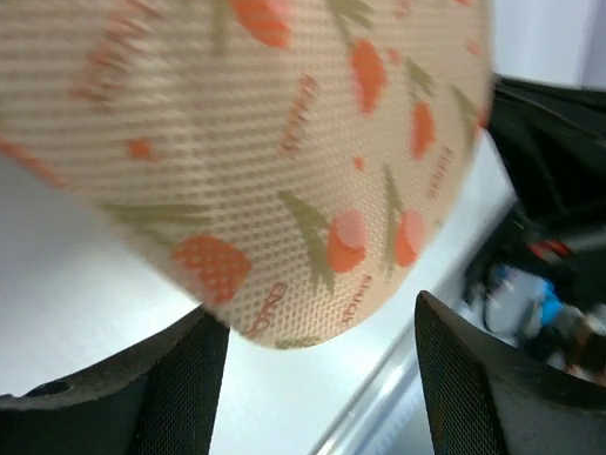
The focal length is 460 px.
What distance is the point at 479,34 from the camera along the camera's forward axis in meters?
0.190

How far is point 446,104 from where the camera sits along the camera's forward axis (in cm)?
18.4

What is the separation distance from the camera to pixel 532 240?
8.82 inches

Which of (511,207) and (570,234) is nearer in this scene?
(570,234)

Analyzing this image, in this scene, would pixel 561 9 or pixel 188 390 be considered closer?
pixel 188 390

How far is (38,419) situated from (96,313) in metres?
0.122

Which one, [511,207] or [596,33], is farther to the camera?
[596,33]

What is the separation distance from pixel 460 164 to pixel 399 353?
254 mm

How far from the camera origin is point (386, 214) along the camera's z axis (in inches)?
6.64

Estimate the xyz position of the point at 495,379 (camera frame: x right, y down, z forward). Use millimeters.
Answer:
(33, 26, 77)

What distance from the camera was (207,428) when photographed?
4.73 inches

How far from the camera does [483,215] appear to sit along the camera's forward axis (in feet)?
1.567

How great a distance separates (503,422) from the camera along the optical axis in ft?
0.233

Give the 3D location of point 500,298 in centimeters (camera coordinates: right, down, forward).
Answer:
(25.4, 9.0, 57.5)

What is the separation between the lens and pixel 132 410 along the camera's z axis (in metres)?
0.076

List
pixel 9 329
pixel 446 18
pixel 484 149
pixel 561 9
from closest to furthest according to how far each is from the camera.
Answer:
pixel 9 329 → pixel 446 18 → pixel 484 149 → pixel 561 9

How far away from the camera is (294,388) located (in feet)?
0.953

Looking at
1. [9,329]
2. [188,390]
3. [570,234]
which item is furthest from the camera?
[570,234]

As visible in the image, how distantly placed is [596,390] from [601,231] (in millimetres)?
146

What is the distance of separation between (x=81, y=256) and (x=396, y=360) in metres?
0.322

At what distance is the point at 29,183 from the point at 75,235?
0.073 feet

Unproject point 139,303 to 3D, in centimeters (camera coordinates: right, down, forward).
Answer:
(-6.3, 2.9, 17.8)

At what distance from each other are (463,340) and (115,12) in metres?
0.097
